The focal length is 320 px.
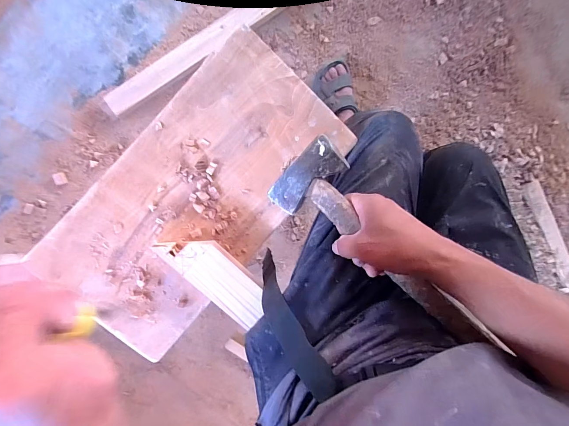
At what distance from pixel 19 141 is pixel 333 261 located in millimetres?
895

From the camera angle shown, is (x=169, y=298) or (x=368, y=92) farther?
(x=368, y=92)

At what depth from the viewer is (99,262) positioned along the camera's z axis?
45.1 centimetres

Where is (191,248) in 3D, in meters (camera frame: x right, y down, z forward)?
(-0.128, 0.049, 0.436)

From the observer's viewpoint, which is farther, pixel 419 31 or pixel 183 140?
pixel 419 31

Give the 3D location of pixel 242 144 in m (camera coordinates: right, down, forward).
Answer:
(-0.061, -0.099, 0.461)

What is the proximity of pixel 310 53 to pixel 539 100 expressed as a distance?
0.722 m

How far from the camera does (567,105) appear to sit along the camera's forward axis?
1.011 meters

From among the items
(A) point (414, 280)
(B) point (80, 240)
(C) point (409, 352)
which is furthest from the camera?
(B) point (80, 240)

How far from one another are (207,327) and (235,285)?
0.648 meters

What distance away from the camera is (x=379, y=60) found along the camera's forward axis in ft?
3.070

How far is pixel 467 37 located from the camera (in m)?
0.949

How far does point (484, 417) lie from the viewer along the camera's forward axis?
0.684 feet

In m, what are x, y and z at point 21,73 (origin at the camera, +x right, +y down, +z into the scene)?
(-0.640, -0.339, 0.762)

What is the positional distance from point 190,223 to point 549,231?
1.125 meters

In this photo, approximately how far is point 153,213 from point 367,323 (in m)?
0.323

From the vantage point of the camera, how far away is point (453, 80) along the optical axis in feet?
3.147

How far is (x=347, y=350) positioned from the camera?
0.340 metres

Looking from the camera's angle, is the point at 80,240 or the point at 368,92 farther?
the point at 368,92

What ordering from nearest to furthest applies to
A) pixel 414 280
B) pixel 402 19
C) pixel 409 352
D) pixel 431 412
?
pixel 431 412, pixel 409 352, pixel 414 280, pixel 402 19

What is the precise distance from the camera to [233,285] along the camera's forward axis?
44.9 centimetres

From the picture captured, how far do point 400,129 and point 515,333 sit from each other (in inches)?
10.77

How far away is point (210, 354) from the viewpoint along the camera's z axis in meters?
1.041
